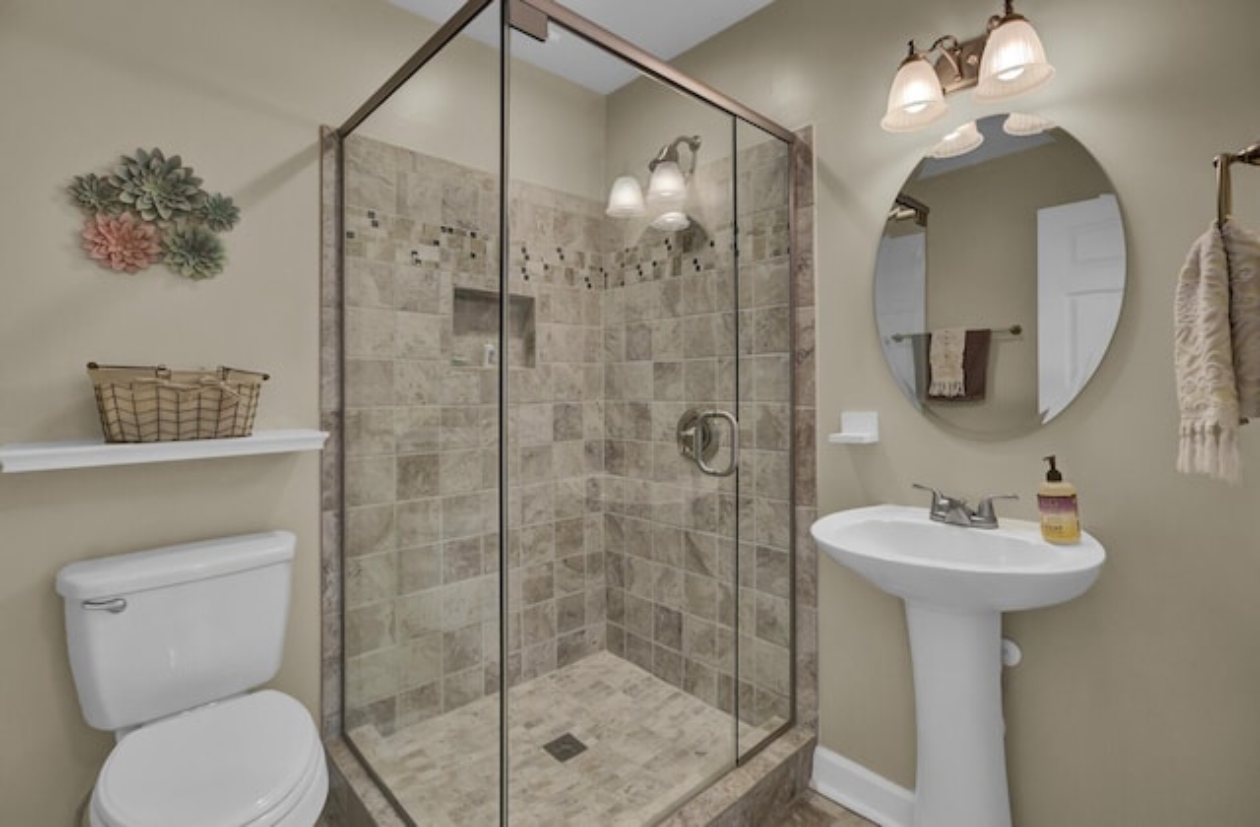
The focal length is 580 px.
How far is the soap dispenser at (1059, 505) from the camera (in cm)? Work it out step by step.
Edge pixels: (1051, 454), (1062, 545)
True size ≈ 21.7 cm
Size in the image = √((1062 - 1051)² + (545 - 454)²) = 92 px
Distance = focal length · true size / size in the image = 580 · 21.7 / 92 = 136.8 cm
